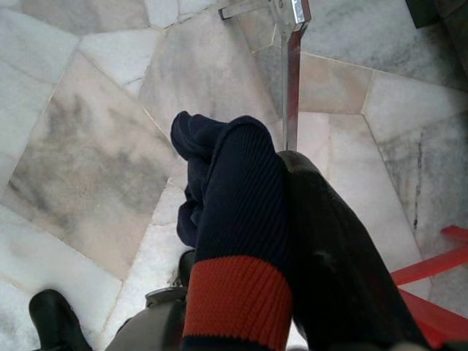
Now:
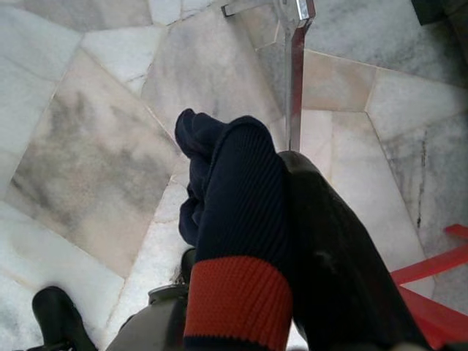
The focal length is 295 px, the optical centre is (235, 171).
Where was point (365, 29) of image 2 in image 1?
[362, 32]
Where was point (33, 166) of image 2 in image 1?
[30, 168]
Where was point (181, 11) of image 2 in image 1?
[178, 14]
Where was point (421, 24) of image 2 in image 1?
[416, 27]
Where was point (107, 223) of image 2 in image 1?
[104, 225]
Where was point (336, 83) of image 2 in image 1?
[333, 86]
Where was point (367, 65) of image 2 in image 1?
[363, 68]
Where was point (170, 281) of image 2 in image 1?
[168, 284]
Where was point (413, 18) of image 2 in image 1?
[409, 21]
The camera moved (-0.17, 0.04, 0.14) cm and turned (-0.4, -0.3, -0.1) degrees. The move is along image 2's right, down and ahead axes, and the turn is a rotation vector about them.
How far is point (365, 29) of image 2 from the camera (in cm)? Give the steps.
In image 1: (362, 32)
Lens distortion: small
Corrected for the turn = (362, 32) rotated by (0.4, 0.3, 0.1) degrees = (365, 29)
Parallax in x = 365 - 365 = 0 px, too small to triangulate
Depth ≈ 72.2 cm
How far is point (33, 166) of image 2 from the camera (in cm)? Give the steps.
In image 1: (30, 168)
Lens distortion: small
Corrected for the turn = (30, 168) rotated by (0.4, 0.3, 0.1) degrees = (32, 166)
Parallax in x = 32 - 33 = -1 px, too small to triangulate
Depth ≈ 63.6 cm
